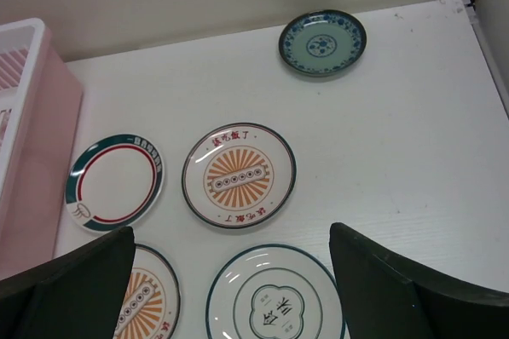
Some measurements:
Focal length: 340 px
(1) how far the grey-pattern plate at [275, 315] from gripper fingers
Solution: approximately 32.9 cm
